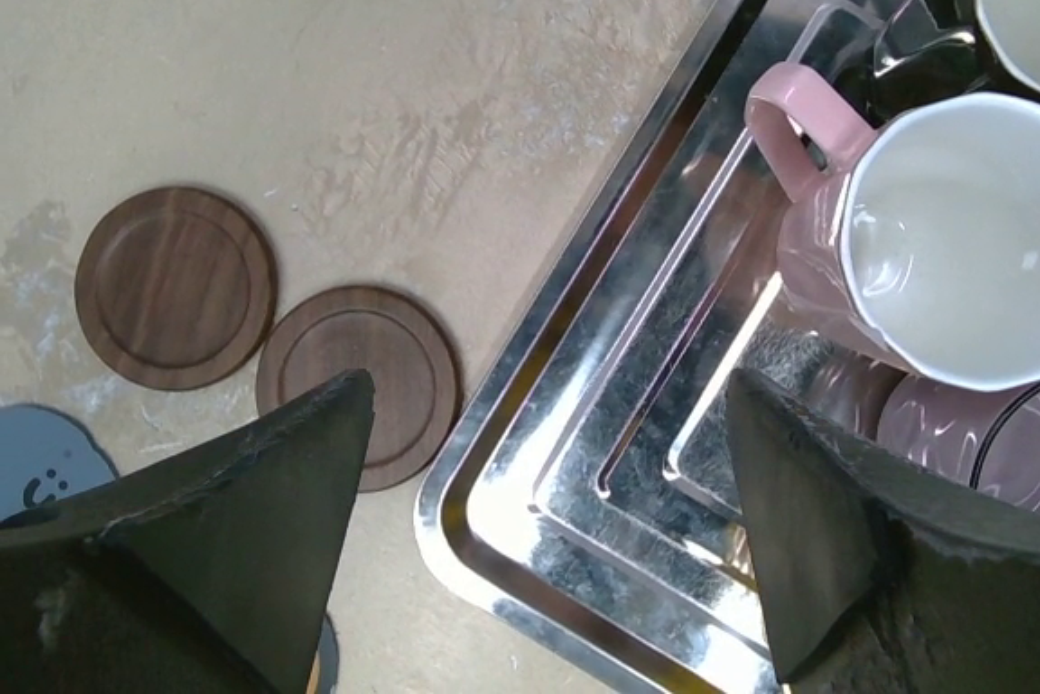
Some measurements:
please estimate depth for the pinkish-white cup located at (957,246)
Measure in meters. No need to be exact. 0.23
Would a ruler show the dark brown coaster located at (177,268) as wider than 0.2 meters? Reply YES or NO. NO
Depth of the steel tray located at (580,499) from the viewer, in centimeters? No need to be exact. 31
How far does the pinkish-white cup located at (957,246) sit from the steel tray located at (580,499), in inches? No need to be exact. 7
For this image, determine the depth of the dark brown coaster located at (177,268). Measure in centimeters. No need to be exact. 31
